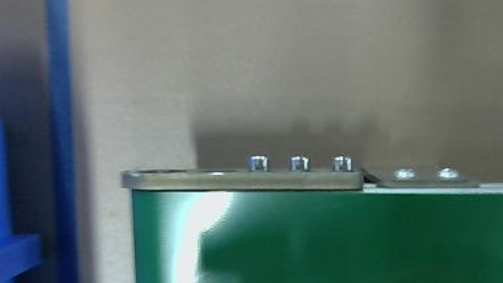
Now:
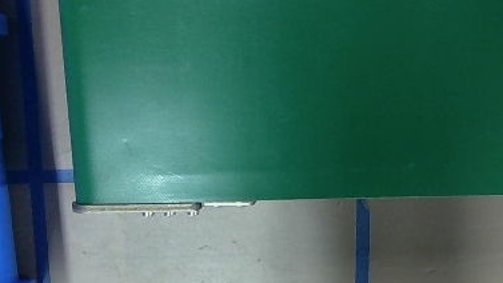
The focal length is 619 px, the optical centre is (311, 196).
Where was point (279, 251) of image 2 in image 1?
out of view
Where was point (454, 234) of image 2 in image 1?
out of view
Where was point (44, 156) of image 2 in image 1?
out of view
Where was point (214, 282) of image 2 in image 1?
out of view
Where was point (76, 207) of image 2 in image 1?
out of view
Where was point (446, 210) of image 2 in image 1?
out of view
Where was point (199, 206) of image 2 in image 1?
out of view
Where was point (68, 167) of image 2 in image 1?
out of view
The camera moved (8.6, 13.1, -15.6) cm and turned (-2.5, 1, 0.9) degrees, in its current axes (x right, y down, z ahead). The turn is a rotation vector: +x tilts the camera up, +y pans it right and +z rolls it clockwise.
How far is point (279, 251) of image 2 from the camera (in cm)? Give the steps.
Same point in image 1: out of view, so can't triangulate
Depth by eye ≈ 46.4 cm
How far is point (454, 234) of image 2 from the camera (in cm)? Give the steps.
Same point in image 1: out of view, so can't triangulate
Depth by eye ≈ 46.3 cm
